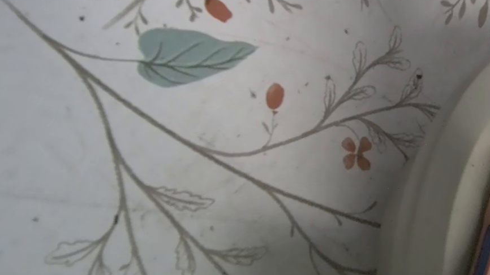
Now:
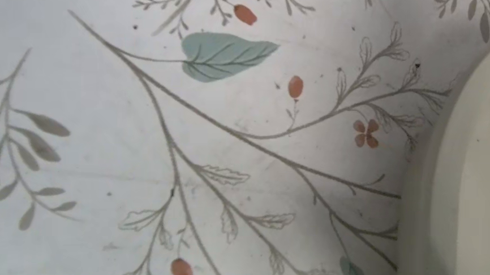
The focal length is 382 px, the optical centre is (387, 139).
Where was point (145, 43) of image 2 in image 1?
[93, 37]
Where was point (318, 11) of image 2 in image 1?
[305, 10]
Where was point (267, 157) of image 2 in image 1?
[236, 179]
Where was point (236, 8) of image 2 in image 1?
[208, 1]
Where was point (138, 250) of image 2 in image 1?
out of view
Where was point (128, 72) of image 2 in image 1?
[69, 72]
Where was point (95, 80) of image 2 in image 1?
[27, 80]
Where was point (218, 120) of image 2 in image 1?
[179, 133]
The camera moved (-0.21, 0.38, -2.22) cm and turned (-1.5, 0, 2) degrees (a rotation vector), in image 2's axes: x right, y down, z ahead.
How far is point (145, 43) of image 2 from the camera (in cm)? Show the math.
Same point in image 1: (93, 37)
Lens distortion: small, but non-square pixels can throw off triangulation
Estimated depth ≈ 12.9 cm
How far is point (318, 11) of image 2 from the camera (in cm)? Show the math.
Same point in image 1: (305, 10)
Lens distortion: small, but non-square pixels can throw off triangulation
Estimated depth ≈ 15.3 cm
